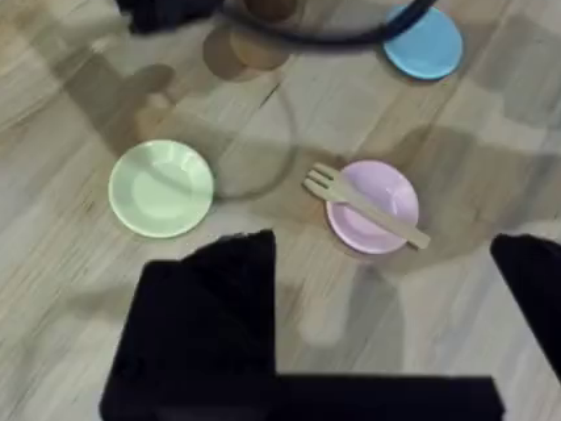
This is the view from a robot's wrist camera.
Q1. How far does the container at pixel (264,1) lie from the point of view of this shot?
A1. 0.400 m.

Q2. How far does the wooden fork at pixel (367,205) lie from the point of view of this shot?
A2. 0.388 m.

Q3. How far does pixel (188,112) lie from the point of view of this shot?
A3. 0.402 m.

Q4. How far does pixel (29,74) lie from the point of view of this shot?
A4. 0.388 m.

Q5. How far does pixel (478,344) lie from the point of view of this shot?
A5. 0.392 m.

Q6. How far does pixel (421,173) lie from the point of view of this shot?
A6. 0.423 m.

